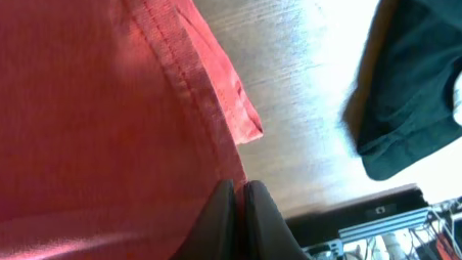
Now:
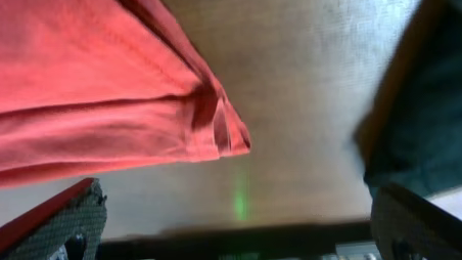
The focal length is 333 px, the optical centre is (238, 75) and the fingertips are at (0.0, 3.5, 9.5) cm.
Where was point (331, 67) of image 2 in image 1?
[322, 53]
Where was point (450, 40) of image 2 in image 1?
[406, 19]
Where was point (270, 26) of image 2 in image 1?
[277, 23]
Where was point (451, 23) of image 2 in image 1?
[405, 7]
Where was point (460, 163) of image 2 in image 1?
[429, 125]
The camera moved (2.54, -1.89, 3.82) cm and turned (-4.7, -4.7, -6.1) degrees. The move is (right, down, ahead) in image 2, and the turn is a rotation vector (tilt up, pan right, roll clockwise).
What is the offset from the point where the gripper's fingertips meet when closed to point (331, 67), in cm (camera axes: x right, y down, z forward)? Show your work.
Same point in image 1: (322, 53)
Lens distortion: small
With the camera's turn undone = (322, 53) rotated by (4.7, 4.7, 6.1) degrees = (356, 35)
Shift in y = 35 - 67 = -32 px
Pixels from centre = 35 - 75 = -40 px
Depth = (focal length × move down - pixels from centre × move ahead) / shift = (333 × (-1.89) - (-40) × 3.82) / (-32) = (-629.37 - (-152.8)) / (-32) = -476.57 / (-32) = 14.9 cm
Right of the camera = (x - centre x) × depth / focal length = (331 - 238) × 14.9 / 333 = 4.2 cm
Down from the camera = (y - centre y) × depth / focal length = (67 - 75) × 14.9 / 333 = -0.4 cm
Offset = (right, down, depth) - fingertips = (4.2, -0.4, 14.9) - (0.0, 3.5, 9.5) = (4.2, -3.9, 5.4) cm
Between the fingers? no
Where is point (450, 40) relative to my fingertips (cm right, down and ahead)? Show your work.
Same point in image 1: (406, 19)
Lens distortion: small
With the camera's turn undone = (406, 19) rotated by (4.7, 4.7, 6.1) degrees = (452, 8)
Shift in y = 8 - 40 = -32 px
Pixels from centre = 8 - 75 = -67 px
Depth = (focal length × move down - pixels from centre × move ahead) / shift = (333 × (-1.89) - (-67) × 3.82) / (-32) = (-629.37 - (-255.94)) / (-32) = -373.43 / (-32) = 11.7 cm
Right of the camera = (x - centre x) × depth / focal length = (450 - 238) × 11.7 / 333 = 7.4 cm
Down from the camera = (y - centre y) × depth / focal length = (40 - 75) × 11.7 / 333 = -1.2 cm
Offset = (right, down, depth) - fingertips = (7.4, -1.2, 11.7) - (0.0, 3.5, 9.5) = (7.4, -4.7, 2.2) cm
Between the fingers? no
